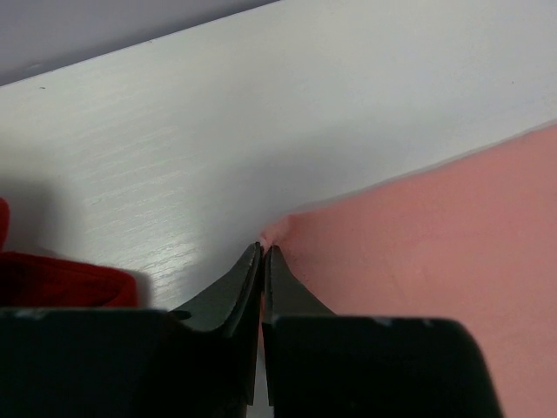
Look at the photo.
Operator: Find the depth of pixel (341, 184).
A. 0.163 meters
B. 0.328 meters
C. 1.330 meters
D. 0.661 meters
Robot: A
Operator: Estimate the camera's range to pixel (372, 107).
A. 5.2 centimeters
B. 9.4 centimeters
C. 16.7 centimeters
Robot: C
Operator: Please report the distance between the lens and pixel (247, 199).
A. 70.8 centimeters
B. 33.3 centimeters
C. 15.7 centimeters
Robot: C
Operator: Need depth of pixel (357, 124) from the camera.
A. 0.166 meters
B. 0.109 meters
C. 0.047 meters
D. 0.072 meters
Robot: A
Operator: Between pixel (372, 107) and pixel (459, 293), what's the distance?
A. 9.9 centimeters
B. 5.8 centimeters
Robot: A
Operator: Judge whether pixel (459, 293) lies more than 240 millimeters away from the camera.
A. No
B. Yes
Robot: A
